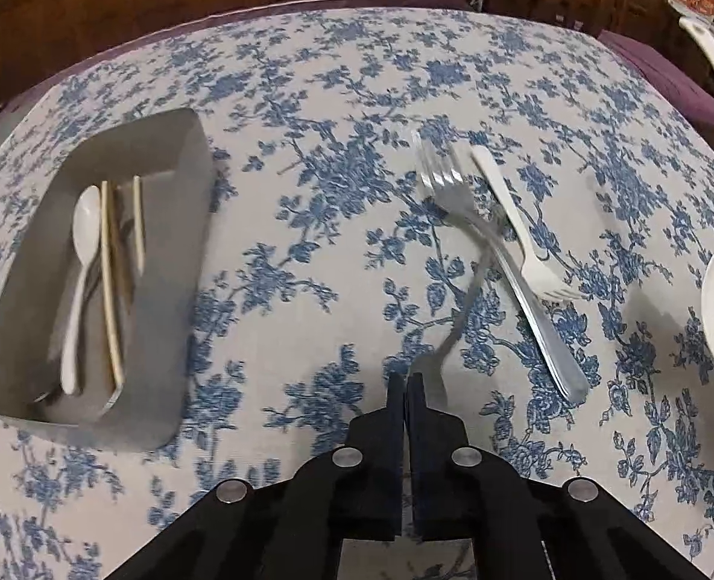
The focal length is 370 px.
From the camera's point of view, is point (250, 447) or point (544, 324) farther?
point (544, 324)

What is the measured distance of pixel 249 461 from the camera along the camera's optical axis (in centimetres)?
15.1

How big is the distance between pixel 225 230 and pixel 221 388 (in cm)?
10.1

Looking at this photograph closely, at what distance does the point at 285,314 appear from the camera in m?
0.190

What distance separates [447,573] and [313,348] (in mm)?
123

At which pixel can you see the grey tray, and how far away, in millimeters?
(190, 171), 196 millimeters

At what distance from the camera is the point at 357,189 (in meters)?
0.236

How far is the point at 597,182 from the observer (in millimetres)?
240

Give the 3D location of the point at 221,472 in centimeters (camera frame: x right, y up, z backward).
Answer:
(-6.5, -8.3, -14.8)

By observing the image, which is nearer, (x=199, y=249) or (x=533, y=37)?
(x=199, y=249)

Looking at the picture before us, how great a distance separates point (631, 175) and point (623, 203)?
4.9cm

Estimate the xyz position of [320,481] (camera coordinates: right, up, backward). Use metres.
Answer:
(-0.009, -0.040, -0.071)

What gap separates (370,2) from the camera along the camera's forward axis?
0.819 meters

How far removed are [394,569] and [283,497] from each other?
0.091 metres

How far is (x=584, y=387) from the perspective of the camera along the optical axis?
0.522 ft

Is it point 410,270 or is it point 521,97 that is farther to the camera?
point 521,97

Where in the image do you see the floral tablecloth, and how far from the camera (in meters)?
[310,81], 0.325 meters

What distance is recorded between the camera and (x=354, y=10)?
470 mm

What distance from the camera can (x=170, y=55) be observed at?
0.421 metres
